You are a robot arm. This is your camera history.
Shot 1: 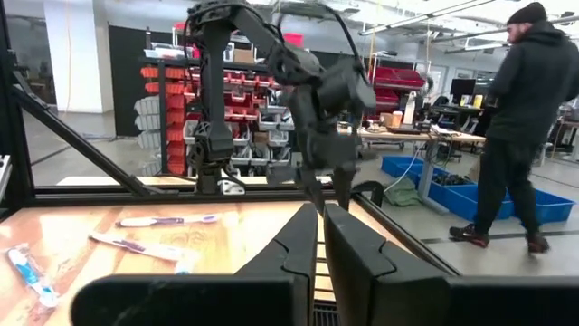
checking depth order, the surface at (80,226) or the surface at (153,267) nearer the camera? The surface at (153,267)
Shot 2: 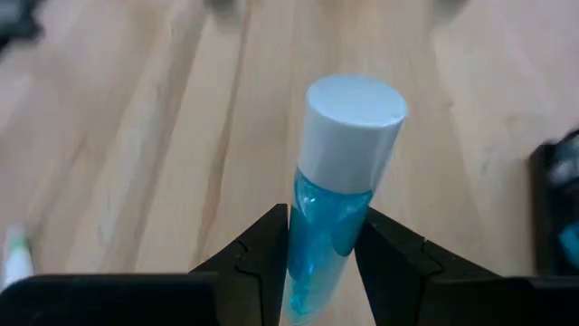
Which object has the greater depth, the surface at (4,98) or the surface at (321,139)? The surface at (4,98)
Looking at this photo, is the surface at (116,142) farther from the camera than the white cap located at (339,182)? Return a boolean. True
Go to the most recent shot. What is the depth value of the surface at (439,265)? 0.06 meters
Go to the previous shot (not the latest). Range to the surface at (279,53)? 0.46 meters
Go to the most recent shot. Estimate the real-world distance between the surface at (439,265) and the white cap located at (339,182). 0.03 meters
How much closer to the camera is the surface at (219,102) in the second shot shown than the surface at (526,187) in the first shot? 1.84 meters
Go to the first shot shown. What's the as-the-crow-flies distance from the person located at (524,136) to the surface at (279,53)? 2.10 meters
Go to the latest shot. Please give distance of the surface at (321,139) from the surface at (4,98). 0.33 meters
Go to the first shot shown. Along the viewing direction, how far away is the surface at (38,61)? 4.44 meters
